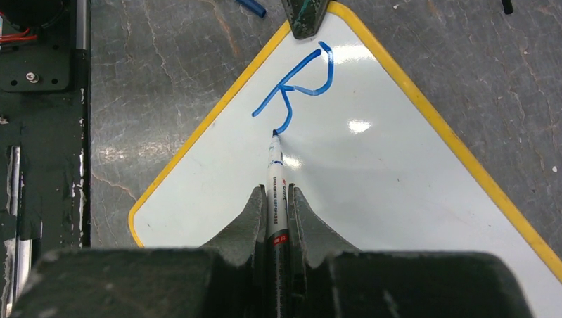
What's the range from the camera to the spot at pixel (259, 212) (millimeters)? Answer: 102 millimeters
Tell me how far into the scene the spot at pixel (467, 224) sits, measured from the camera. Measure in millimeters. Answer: 155 millimeters
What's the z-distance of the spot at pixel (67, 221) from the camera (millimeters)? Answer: 315 millimeters
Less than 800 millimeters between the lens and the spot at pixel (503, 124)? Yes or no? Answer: yes
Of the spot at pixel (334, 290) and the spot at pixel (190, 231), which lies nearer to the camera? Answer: the spot at pixel (334, 290)
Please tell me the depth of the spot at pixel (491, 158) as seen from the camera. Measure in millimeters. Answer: 371 millimeters
